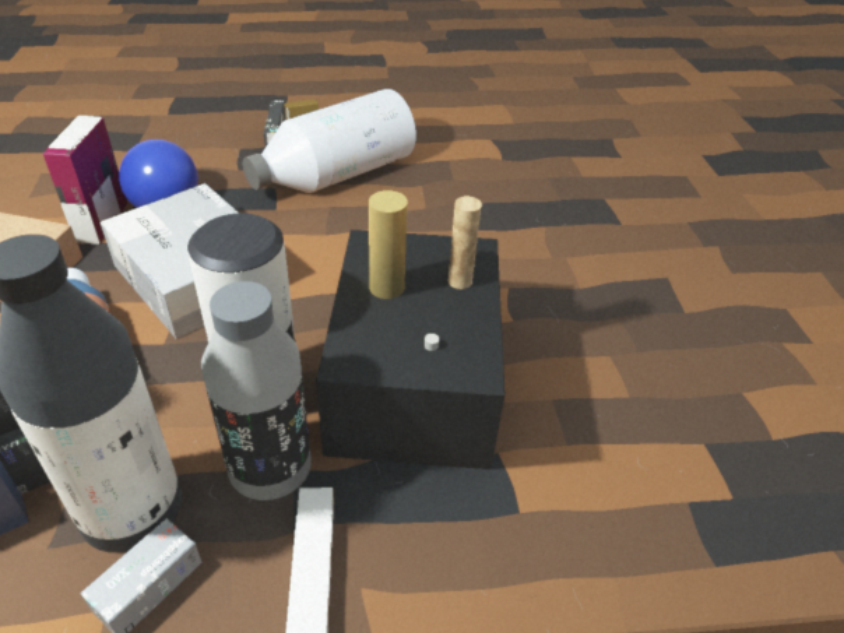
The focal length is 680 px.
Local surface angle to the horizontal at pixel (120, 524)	90 deg
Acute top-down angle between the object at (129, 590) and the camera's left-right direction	54 deg
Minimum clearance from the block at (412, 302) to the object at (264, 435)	0.3 in
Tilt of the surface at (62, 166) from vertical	0 deg
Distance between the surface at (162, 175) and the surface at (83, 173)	2.4 in
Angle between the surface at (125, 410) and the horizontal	90 deg
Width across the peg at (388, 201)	0.9 in
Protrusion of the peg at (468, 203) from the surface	2.4 in
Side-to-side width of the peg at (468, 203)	0.6 in
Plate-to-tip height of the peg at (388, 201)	2.6 in
